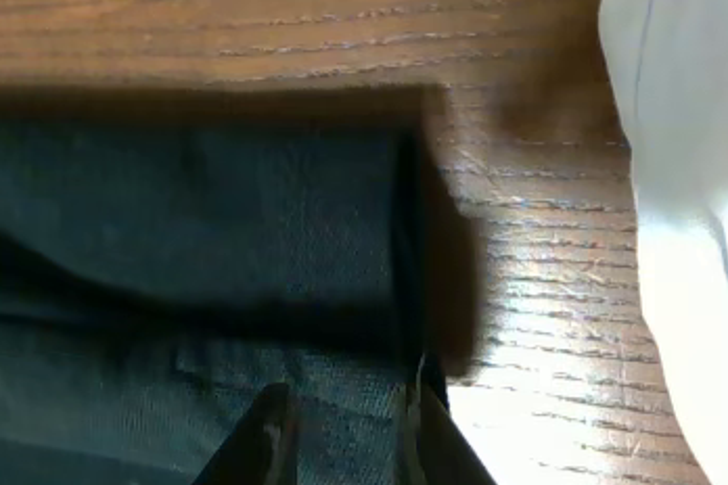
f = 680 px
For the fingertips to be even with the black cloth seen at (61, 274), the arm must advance 0.07 m.
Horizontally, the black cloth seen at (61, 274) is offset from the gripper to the left.
